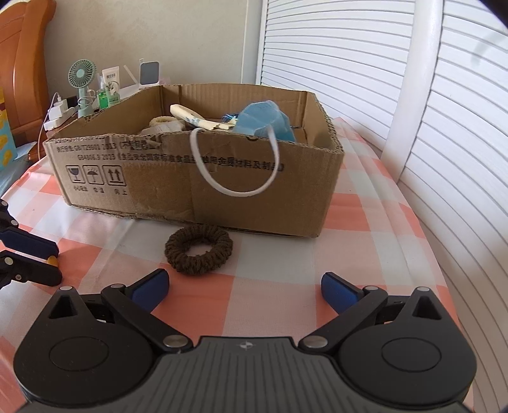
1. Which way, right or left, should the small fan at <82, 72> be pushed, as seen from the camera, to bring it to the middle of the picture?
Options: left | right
right
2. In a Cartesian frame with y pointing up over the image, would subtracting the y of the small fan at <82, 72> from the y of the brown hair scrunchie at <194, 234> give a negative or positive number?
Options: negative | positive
negative
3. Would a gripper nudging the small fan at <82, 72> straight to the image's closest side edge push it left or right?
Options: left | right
left
